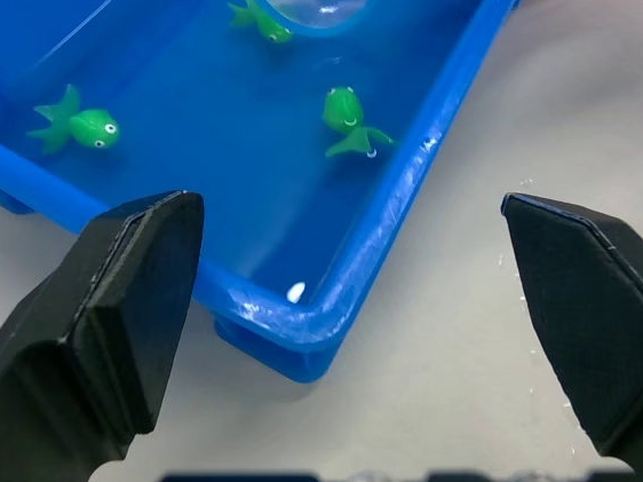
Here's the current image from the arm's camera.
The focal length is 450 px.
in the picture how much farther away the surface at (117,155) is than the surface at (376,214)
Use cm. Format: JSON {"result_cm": 7.0}
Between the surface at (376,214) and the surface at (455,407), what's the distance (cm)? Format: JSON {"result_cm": 9.7}
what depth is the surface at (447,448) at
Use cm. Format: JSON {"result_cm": 16.8}
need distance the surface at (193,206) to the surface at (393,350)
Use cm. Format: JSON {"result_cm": 11.7}
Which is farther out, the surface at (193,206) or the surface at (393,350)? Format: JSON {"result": "surface at (393,350)"}
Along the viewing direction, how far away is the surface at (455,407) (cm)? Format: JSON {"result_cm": 17.5}
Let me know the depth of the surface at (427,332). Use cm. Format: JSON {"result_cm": 18.7}
